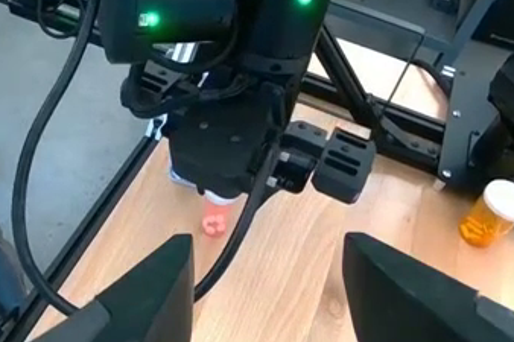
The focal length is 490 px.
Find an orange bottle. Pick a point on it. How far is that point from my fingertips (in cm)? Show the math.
Where the fingertips would meet: pixel (274, 255), depth: about 10.9 cm
Orange bottle: pixel (502, 207), depth: about 47.7 cm
Forward = object depth - fingertip depth = 47.7 - 10.9 = 36.8 cm
Right of the fingertips: about 25.9 cm
Down from the fingertips: about 1.7 cm
Distance = sqrt(forward^2 + right^2 + down^2) = sqrt(36.8^2 + 25.9^2 + 1.7^2) = 45.0 cm
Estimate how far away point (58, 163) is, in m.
1.565
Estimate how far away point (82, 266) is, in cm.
40.9
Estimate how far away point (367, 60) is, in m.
0.693
